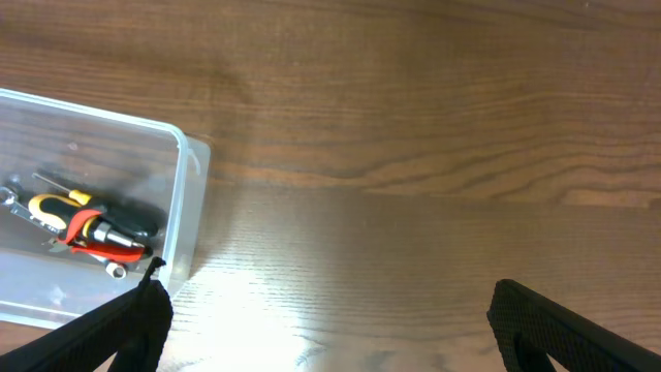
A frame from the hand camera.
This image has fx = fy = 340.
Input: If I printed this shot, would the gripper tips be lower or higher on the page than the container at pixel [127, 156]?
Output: The gripper tips are lower in the shot.
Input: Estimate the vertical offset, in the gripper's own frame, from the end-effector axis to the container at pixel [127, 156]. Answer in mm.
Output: It's 53 millimeters down.
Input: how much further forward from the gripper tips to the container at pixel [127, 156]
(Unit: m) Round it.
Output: 0.27 meters.
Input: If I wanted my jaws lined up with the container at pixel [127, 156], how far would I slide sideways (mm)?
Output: Just about 222 millimeters to the left.
